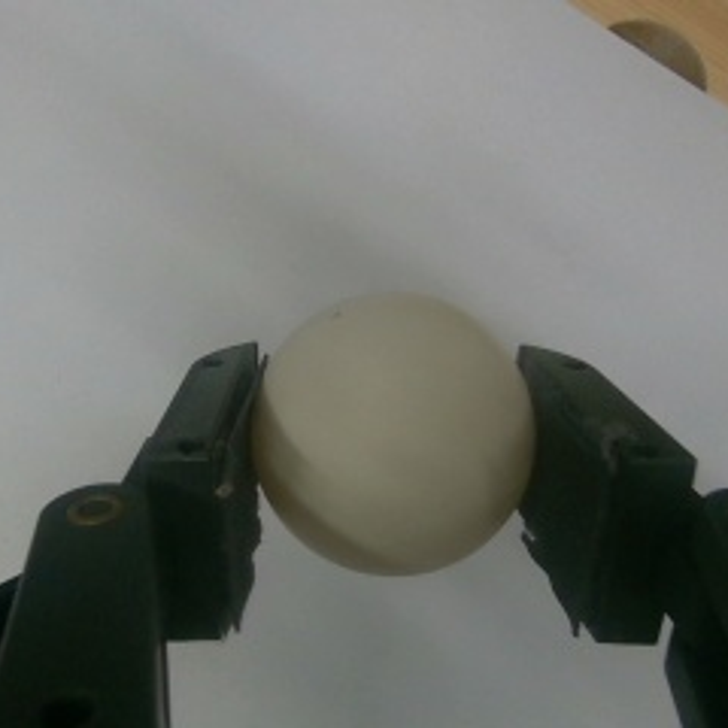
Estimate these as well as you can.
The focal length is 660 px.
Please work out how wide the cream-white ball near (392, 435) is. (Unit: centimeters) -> 3.7 centimeters
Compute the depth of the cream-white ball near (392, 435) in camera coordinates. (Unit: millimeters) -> 83 millimeters
